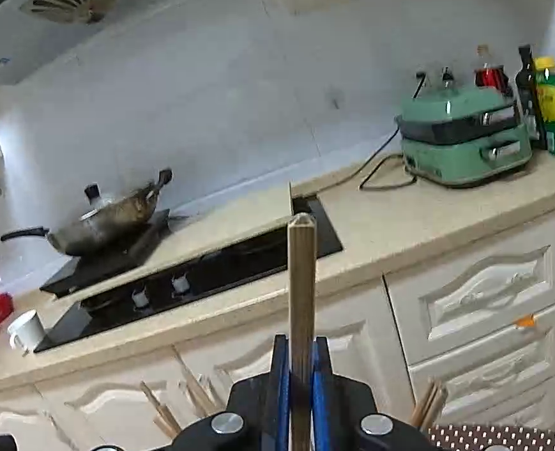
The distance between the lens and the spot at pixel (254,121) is 1121 mm.
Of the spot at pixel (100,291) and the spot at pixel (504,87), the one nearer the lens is the spot at pixel (100,291).
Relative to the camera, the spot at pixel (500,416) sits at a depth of 762 mm.
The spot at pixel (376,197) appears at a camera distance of 913 mm.
